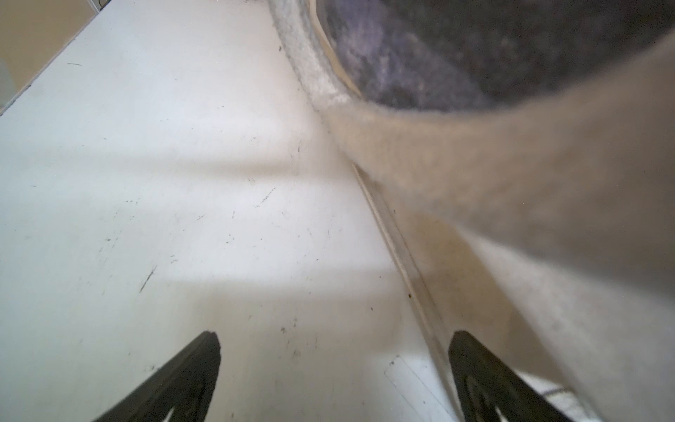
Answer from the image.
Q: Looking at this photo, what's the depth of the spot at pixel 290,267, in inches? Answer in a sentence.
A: Measured from the camera, the spot at pixel 290,267 is 5.6 inches away.
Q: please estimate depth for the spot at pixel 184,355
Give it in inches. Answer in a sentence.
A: From the viewpoint of this photo, the spot at pixel 184,355 is 3.1 inches away.
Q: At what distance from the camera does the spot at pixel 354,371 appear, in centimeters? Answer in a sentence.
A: The z-distance from the camera to the spot at pixel 354,371 is 12.2 centimeters.
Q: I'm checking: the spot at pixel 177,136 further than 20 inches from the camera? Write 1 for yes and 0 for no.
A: 0
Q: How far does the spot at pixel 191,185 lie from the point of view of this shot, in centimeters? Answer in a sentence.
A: In this image, the depth of the spot at pixel 191,185 is roughly 16.3 centimeters.
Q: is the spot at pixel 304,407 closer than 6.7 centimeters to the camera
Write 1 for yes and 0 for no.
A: 0
